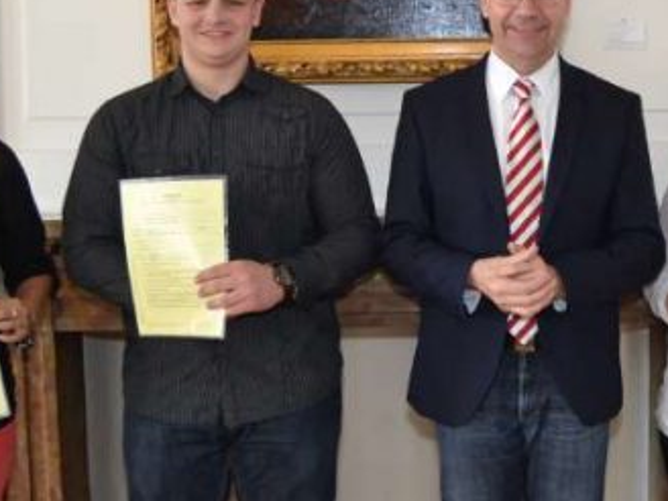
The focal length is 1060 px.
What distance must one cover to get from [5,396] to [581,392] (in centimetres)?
123

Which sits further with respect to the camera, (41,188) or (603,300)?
(41,188)

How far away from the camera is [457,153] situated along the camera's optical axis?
2.29m

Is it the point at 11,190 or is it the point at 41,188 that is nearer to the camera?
the point at 11,190

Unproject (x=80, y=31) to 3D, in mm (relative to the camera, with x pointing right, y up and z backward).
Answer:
(-790, 689, -3433)

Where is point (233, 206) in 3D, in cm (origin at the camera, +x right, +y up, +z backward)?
(-22, 9, -233)

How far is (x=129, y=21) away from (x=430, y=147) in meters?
1.47

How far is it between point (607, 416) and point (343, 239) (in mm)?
697

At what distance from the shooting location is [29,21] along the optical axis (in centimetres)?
345

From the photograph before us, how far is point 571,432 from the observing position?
2.26 m

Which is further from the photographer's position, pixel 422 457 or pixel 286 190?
pixel 422 457

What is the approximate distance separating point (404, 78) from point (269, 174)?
3.65 ft

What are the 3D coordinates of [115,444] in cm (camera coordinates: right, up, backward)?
(-70, -63, -352)

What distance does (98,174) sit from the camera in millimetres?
2347

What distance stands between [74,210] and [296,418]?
0.66 metres

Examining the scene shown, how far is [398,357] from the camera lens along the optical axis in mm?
3481

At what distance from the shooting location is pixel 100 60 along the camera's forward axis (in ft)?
11.3

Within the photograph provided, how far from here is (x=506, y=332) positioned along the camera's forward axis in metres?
2.24

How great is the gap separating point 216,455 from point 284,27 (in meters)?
1.49

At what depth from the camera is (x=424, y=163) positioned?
234 centimetres

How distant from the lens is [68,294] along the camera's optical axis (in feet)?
9.67
